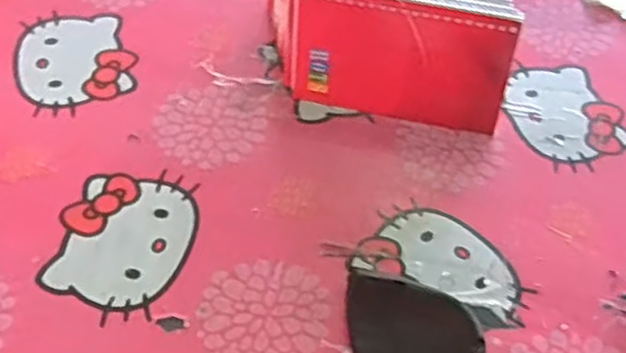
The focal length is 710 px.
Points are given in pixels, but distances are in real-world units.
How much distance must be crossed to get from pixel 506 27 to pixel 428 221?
12.1cm

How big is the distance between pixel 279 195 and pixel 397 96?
0.098 meters

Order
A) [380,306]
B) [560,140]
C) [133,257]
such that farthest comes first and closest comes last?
[560,140] → [133,257] → [380,306]

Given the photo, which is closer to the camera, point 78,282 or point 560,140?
point 78,282

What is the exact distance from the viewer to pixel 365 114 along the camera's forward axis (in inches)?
17.74

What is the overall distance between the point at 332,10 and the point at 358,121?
7.4 cm

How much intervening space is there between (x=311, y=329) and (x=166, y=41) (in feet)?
0.741

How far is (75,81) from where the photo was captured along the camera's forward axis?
0.467 m

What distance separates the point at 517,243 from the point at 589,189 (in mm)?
63

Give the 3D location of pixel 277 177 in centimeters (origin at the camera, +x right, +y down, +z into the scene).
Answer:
(-2.1, 0.0, 42.6)

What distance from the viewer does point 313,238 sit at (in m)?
0.402

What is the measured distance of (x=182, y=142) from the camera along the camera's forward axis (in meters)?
0.441

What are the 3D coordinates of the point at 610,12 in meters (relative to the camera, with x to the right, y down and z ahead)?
(0.221, -0.122, 0.504)

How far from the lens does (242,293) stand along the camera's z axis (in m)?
0.385

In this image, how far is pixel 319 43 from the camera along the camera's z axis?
0.427m

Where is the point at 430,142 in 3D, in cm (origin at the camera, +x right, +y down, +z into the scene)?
(7.3, -2.1, 43.7)

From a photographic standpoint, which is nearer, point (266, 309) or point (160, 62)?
point (266, 309)

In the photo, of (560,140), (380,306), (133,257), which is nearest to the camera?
(380,306)

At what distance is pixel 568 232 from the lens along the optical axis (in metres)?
0.401

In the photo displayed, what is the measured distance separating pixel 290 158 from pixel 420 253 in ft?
0.325

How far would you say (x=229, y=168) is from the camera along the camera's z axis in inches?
16.98

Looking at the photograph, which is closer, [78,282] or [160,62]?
[78,282]

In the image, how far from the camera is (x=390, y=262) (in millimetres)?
393
